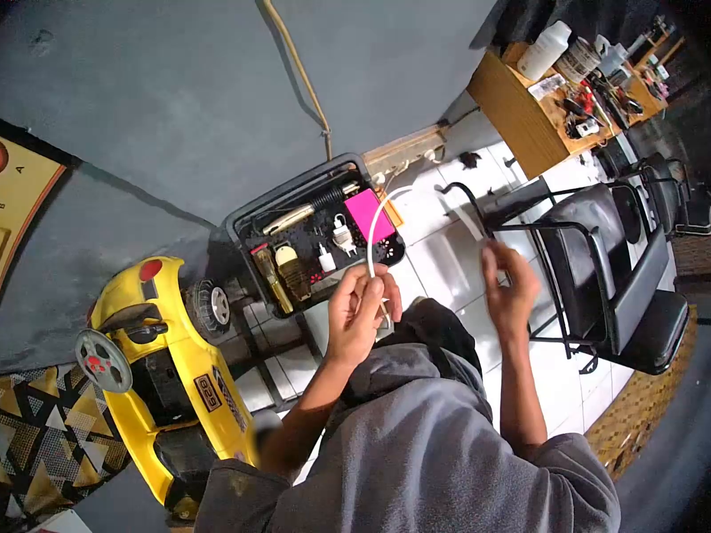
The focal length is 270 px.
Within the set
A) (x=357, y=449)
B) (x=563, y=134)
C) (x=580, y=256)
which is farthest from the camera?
(x=580, y=256)

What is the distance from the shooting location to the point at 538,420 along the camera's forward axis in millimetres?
288

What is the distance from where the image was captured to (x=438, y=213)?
1.330 metres

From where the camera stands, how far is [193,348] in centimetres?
48.3

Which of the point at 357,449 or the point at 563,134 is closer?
the point at 357,449

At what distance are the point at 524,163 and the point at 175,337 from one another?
914mm

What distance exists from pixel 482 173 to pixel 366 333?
1.397 metres

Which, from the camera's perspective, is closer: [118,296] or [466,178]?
[118,296]

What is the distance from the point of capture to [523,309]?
29.1 centimetres

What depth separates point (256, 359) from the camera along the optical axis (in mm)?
1206

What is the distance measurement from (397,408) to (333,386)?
8.5 cm

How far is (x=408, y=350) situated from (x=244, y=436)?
0.428 meters

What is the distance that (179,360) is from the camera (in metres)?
0.441

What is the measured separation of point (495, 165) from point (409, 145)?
3.191ft

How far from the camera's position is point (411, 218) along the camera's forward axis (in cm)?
132.3

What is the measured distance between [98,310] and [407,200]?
1.338 m

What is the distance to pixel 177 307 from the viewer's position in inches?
19.28

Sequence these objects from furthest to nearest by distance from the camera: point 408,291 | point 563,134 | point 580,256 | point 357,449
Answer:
1. point 408,291
2. point 580,256
3. point 563,134
4. point 357,449

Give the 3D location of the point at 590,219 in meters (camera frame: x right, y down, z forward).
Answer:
(0.888, -0.182, 0.725)

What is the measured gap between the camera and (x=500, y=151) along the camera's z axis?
4.459ft

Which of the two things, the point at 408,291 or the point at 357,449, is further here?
the point at 408,291

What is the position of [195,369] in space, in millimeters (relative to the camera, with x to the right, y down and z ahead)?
(-326, 212, 461)

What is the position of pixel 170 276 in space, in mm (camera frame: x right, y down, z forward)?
(-414, 20, 510)
